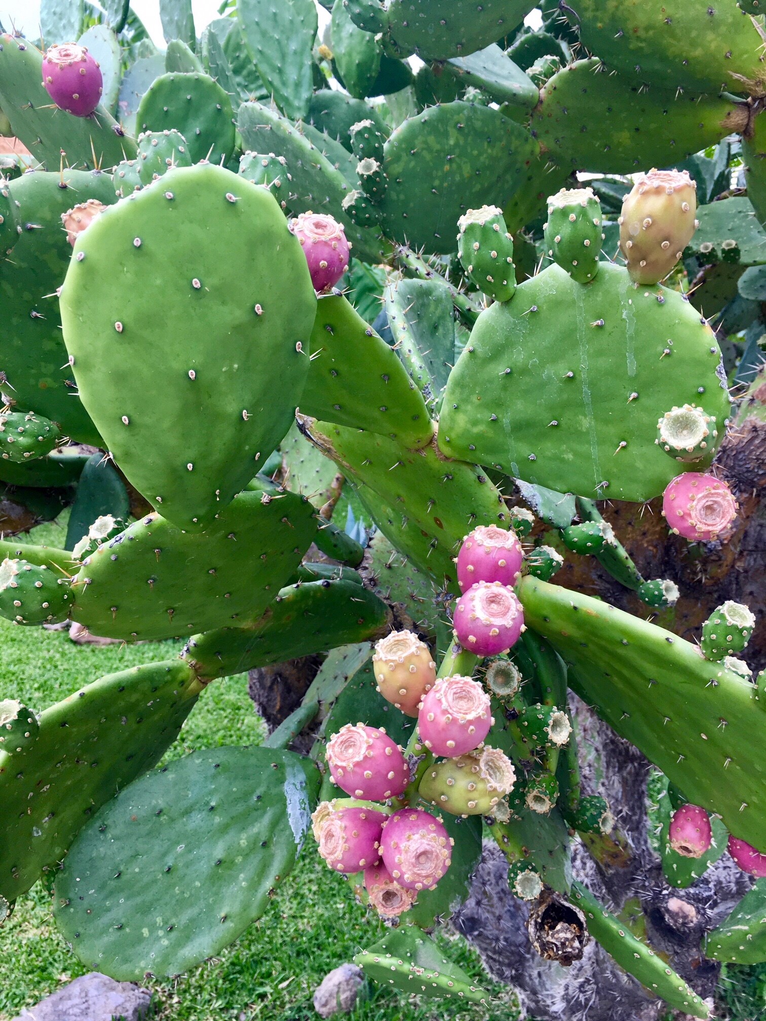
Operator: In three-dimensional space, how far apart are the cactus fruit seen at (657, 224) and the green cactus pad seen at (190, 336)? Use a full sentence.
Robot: The segment joining the cactus fruit seen at (657, 224) and the green cactus pad seen at (190, 336) has a length of 0.322 metres.
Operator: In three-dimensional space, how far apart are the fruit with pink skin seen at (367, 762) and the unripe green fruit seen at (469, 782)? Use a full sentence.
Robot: The segment joining the fruit with pink skin seen at (367, 762) and the unripe green fruit seen at (469, 782) has a length of 0.072 metres.
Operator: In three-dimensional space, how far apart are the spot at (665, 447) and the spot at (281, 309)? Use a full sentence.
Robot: The segment joining the spot at (665, 447) and the spot at (281, 309) has a length of 0.293 metres.
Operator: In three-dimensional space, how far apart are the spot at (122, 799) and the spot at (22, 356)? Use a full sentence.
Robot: The segment joining the spot at (122, 799) and the spot at (22, 356) has a length of 0.428 metres.
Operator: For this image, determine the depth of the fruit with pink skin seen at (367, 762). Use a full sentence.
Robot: Along the camera's viewing axis, the fruit with pink skin seen at (367, 762) is 0.619 metres out.
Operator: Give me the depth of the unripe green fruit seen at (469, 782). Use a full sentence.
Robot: The estimated depth of the unripe green fruit seen at (469, 782) from the camera is 0.633 metres.
